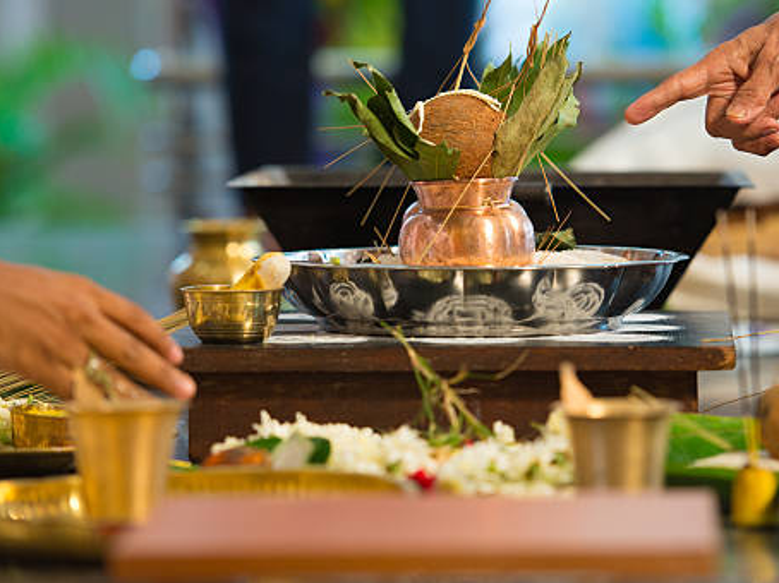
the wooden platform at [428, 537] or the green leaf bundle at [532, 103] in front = The wooden platform
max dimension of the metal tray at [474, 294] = 31.1 centimetres
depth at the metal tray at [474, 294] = 179.6 centimetres
